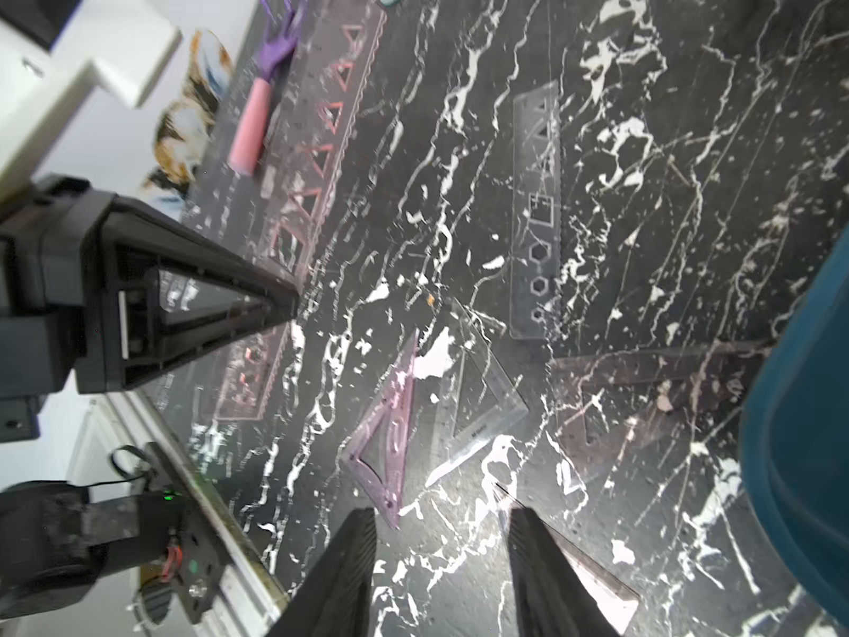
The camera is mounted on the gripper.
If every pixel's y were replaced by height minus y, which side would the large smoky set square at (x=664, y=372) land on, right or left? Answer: Right.
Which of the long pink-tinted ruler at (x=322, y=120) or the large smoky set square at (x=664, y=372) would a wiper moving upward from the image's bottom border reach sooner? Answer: The large smoky set square.
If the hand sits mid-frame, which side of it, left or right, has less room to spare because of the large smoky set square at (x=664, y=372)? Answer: Right.
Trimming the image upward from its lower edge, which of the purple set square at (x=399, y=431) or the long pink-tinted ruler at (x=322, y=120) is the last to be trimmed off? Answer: The long pink-tinted ruler.
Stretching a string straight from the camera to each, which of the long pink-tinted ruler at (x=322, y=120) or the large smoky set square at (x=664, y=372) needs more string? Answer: The long pink-tinted ruler.
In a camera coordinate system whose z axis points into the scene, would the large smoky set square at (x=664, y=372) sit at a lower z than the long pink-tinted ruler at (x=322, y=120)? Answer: Yes.
